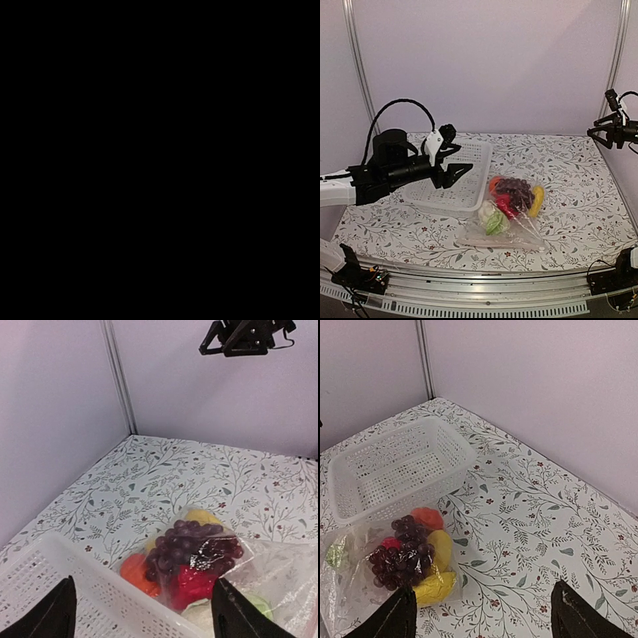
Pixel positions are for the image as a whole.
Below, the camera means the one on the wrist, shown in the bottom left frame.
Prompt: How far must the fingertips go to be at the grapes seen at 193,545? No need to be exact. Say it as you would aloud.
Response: Nine inches

